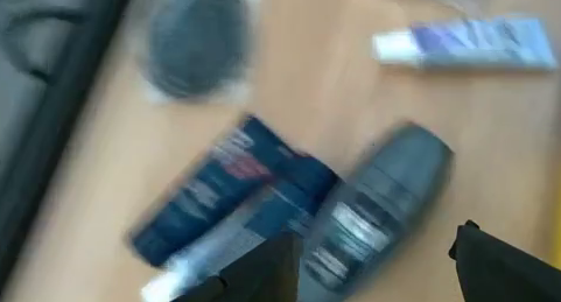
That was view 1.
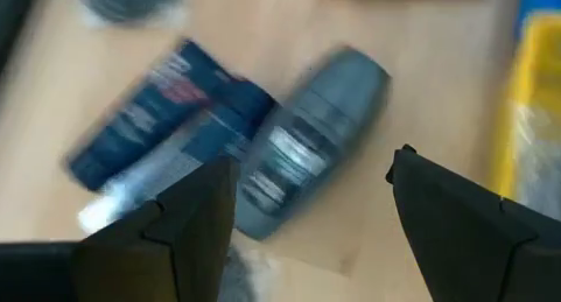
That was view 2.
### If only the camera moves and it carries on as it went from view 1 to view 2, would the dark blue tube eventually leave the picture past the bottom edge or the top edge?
the top edge

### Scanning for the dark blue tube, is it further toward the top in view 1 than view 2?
no

